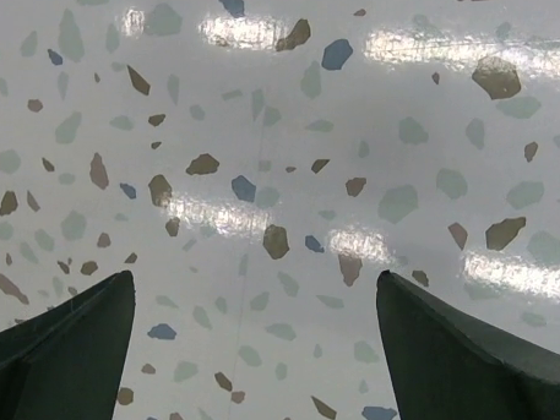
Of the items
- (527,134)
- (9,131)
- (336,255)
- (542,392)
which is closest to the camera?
(542,392)

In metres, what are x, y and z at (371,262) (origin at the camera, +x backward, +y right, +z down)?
(-0.248, 0.047, 0.027)

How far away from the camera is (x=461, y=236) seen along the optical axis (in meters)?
0.234

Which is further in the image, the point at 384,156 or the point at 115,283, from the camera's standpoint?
the point at 384,156

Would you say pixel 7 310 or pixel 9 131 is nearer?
pixel 9 131

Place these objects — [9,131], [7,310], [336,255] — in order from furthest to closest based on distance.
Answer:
[7,310] → [9,131] → [336,255]

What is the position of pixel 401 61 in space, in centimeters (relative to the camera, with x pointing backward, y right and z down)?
(-22.2, 5.5, -6.7)

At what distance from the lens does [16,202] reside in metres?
0.297

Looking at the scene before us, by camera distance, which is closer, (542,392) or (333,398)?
(542,392)

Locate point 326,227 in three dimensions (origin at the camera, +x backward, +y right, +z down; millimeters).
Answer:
(-249, 24, 9)

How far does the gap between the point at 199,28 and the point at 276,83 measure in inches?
1.91

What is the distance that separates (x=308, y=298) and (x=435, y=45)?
0.139 meters

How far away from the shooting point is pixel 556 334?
0.765 feet

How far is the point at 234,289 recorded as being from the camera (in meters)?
0.271

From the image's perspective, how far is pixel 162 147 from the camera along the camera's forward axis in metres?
0.262

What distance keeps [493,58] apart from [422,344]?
15.4 cm

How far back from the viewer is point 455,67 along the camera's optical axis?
21.7cm

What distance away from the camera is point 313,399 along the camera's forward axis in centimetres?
27.5

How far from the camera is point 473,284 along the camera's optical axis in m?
0.237

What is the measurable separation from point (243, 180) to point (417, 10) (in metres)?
0.114

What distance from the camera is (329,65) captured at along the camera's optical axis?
9.08 inches

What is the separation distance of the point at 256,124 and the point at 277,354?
13.0 cm

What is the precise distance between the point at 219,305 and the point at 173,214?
0.059 m
